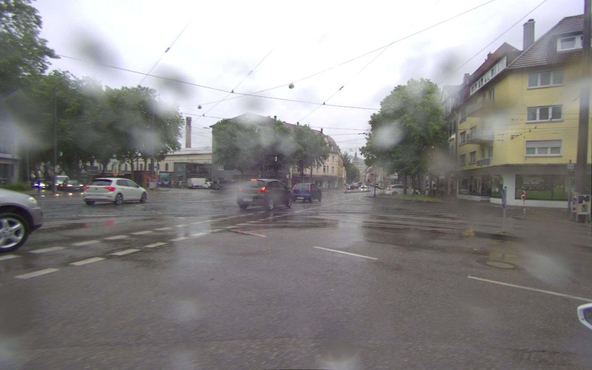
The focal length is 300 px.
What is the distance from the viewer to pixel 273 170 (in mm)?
74149

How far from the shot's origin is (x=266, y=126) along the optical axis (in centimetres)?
6434

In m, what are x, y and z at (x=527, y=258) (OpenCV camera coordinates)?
(4.73, 1.42, 6.25)

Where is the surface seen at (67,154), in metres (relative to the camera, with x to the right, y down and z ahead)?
(-46.76, -6.30, 61.65)

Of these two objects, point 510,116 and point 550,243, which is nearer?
point 550,243

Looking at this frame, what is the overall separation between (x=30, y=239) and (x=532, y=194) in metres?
32.0

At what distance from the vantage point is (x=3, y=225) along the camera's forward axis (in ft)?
18.3

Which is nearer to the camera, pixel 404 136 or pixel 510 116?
pixel 510 116

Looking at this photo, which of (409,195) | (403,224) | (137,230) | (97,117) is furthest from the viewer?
(97,117)

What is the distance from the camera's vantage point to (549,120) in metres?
25.1

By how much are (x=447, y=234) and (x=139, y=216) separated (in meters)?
10.4

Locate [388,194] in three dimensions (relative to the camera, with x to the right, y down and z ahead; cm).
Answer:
(1126, 85, 3797)

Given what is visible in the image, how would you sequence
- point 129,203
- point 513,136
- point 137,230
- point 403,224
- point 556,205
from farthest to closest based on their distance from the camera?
point 513,136
point 556,205
point 129,203
point 403,224
point 137,230

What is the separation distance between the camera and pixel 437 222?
11489 mm

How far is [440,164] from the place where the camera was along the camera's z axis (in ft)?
152

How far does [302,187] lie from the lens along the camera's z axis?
22.6 meters

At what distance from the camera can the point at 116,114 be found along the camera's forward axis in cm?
5200

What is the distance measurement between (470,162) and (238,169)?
47218 millimetres

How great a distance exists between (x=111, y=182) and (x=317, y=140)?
55961mm

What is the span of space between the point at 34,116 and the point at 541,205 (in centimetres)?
7542

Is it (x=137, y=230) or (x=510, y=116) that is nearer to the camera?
(x=137, y=230)

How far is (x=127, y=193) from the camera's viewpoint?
676 inches

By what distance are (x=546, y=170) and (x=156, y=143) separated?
212 ft
